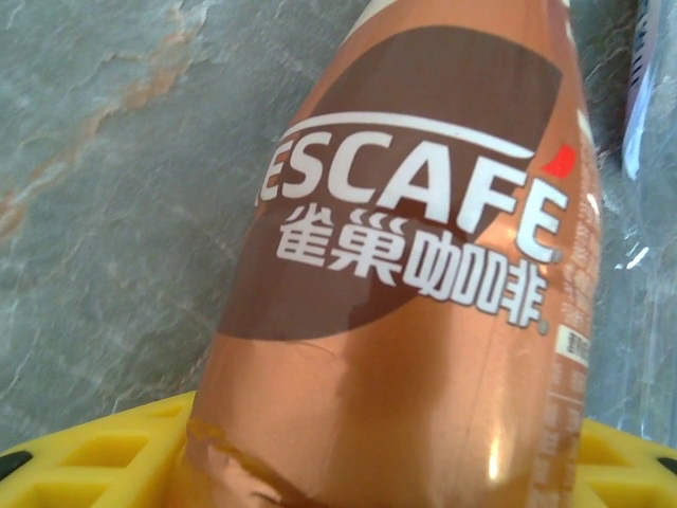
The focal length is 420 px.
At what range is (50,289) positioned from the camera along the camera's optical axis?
0.090 meters

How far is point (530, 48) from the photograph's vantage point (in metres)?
0.061

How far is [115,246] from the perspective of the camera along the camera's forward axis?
9.3 centimetres

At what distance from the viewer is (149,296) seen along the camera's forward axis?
0.095m

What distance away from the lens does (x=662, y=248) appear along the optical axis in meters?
0.123

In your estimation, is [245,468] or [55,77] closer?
[245,468]

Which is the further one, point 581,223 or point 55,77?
point 55,77

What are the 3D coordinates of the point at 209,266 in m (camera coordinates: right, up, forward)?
(-0.029, -0.003, 0.097)

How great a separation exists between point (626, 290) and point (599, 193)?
75 millimetres

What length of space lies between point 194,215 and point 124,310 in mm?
27

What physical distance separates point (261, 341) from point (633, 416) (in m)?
0.124

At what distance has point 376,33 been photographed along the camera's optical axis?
6.5 centimetres

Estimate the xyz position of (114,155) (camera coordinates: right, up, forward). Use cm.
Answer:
(-4.9, 2.2, 9.2)

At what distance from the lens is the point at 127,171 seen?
9.3cm

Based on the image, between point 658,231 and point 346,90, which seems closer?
point 346,90

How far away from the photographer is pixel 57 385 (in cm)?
9.1

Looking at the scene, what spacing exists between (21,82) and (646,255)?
0.549 feet
